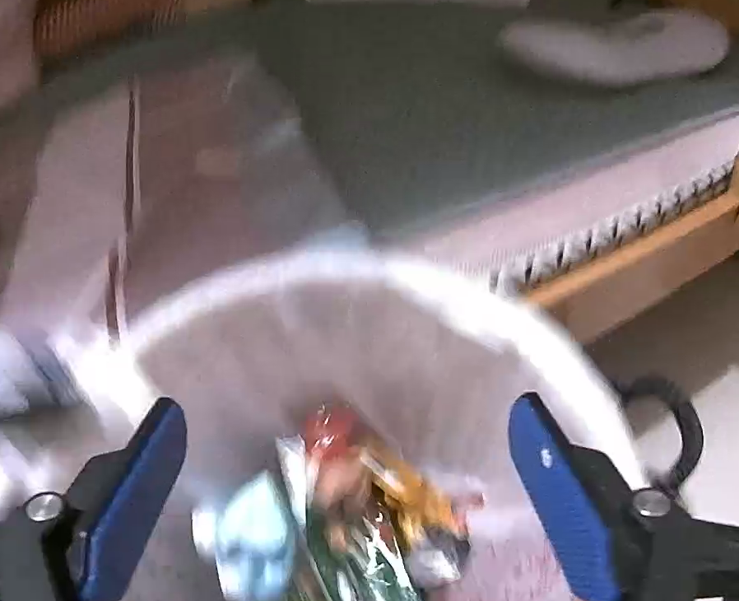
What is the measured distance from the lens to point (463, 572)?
0.920 ft

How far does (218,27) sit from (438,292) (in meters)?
0.940

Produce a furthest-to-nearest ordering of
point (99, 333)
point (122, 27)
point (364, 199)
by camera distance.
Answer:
1. point (122, 27)
2. point (364, 199)
3. point (99, 333)

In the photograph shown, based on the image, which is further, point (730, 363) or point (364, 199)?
point (730, 363)

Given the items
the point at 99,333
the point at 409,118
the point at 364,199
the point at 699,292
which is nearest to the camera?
the point at 99,333

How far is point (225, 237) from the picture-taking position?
0.418 m

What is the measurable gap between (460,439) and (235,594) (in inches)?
6.80

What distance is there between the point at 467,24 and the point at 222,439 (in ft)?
2.501

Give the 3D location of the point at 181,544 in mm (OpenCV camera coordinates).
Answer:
(-115, 153, 273)

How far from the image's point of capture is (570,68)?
1.676ft

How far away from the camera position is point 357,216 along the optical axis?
16.68 inches

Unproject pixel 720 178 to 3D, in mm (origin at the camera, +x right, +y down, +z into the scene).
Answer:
(381, -125, 440)

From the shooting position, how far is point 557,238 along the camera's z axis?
0.396 meters

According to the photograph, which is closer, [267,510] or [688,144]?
[267,510]

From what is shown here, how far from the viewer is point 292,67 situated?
68.0 centimetres

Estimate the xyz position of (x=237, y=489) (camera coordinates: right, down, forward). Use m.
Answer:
(-0.084, 0.122, 0.303)

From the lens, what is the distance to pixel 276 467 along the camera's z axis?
1.063 feet

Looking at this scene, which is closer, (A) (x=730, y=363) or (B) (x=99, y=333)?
(B) (x=99, y=333)

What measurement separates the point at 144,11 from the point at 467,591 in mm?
1295

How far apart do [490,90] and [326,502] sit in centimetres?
50.4

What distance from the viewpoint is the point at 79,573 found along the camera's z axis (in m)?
0.067

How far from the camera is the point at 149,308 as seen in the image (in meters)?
0.373

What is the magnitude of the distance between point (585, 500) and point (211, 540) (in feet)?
0.830
